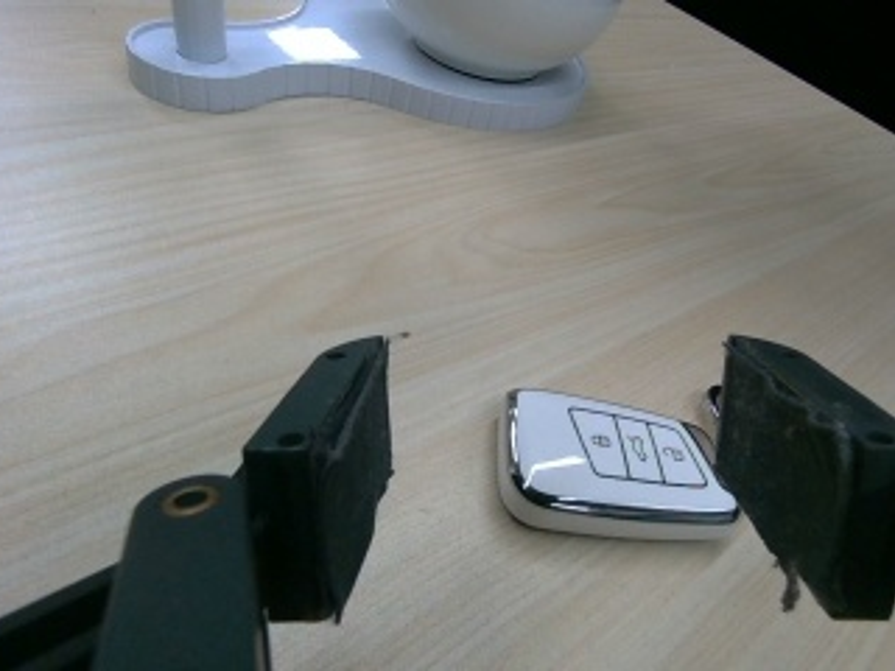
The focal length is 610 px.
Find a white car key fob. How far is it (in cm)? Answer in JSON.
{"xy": [602, 465], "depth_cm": 16.2}
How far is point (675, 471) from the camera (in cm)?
16.6
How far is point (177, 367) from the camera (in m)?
0.166
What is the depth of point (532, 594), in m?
0.148
